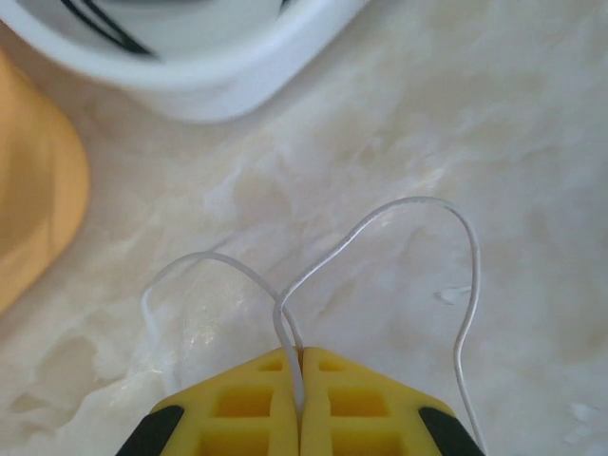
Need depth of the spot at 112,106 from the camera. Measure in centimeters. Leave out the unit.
15.4

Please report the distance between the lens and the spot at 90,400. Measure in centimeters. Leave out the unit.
14.6

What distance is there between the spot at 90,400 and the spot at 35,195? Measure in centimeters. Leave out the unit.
8.9

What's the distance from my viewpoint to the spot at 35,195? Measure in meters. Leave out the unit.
0.103

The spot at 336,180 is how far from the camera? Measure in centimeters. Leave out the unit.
15.6

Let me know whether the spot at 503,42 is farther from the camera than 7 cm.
Yes.

